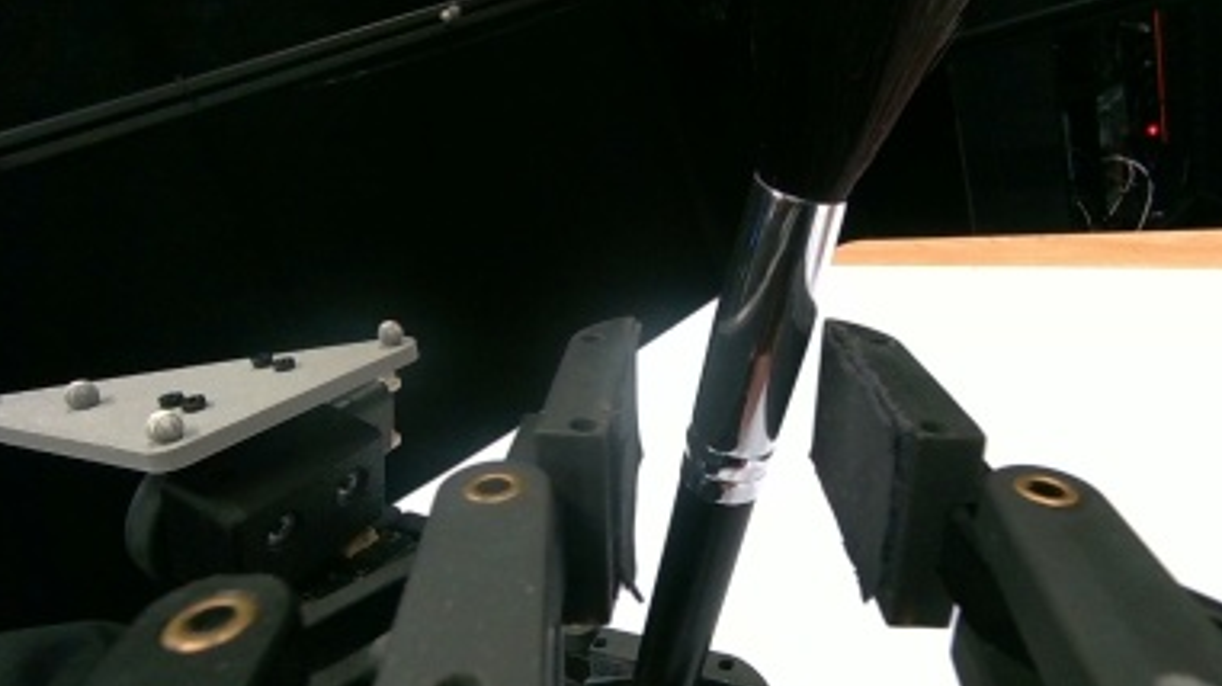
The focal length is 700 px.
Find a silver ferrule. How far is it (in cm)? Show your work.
Location: (790, 225)
Edges: (713, 334), (799, 358)
Apparent span = √((799 − 713)² + (358 − 334)²) = 89 px
True span ≈ 1.2 cm
Distance = focal length × true span ÷ apparent span = 700 × 1.2 ÷ 89 = 9.4 cm
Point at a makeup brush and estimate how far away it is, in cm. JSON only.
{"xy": [851, 24], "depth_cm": 7.1}
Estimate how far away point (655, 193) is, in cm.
136.6
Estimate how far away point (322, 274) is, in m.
0.991
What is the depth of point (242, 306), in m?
0.933
